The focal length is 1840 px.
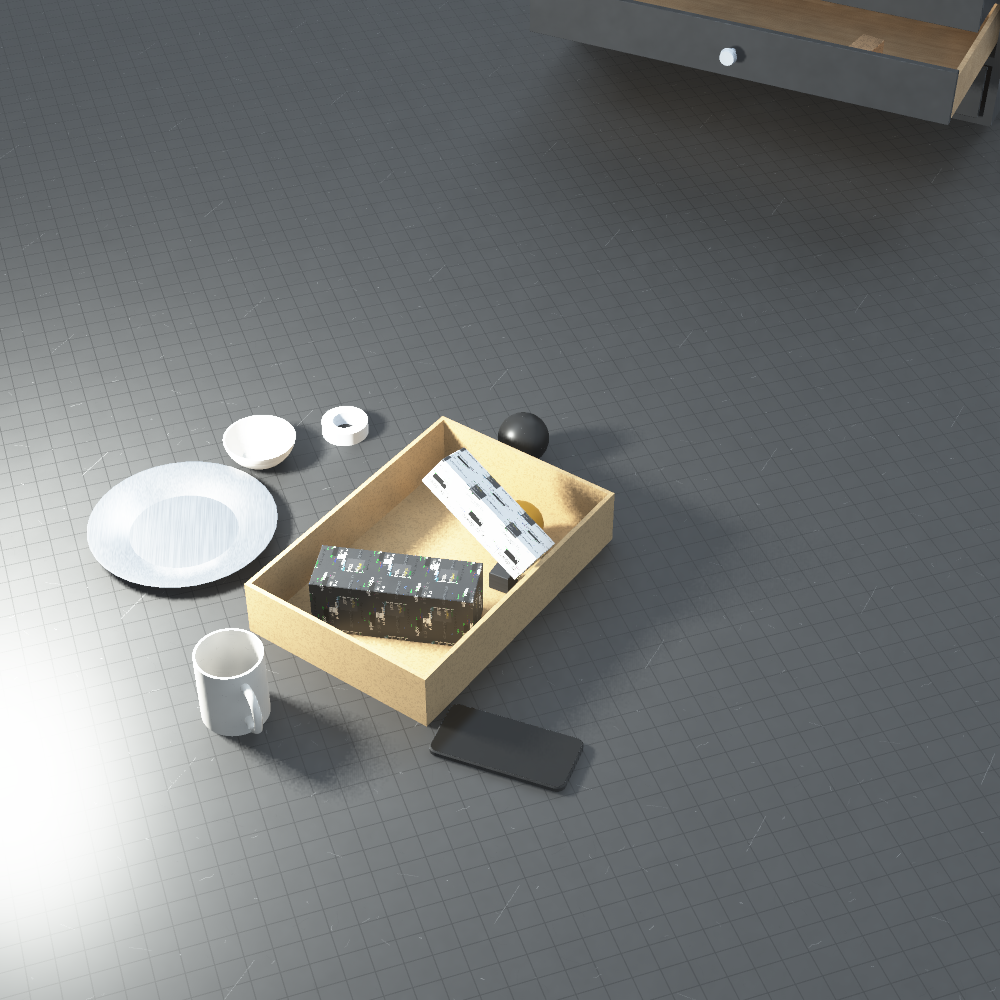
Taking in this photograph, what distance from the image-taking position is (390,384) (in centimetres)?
251.7

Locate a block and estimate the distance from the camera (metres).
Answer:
(501, 579), 2.190 metres

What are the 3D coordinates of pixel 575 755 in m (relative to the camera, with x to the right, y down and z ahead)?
(0.082, 0.278, 2.004)

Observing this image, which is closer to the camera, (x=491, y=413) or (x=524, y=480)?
(x=524, y=480)

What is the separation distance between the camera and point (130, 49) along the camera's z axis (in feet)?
10.659

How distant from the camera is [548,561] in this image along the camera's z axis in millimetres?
2147

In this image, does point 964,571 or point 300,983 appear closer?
point 300,983

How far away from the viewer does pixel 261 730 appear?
199.6 cm

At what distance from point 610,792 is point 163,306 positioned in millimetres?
1086

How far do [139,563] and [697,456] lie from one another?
727 millimetres

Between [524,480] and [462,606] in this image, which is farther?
[524,480]

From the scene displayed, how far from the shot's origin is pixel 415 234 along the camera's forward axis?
279.9cm

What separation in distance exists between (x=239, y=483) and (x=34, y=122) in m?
1.037

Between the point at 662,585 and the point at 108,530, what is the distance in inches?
26.96

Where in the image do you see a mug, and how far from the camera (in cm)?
(234, 695), 199.4 cm

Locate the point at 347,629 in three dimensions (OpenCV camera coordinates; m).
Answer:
(-0.178, 0.151, 2.146)

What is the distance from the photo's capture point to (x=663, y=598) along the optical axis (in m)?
2.201

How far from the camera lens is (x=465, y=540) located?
2274 millimetres

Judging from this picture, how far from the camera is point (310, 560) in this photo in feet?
7.223
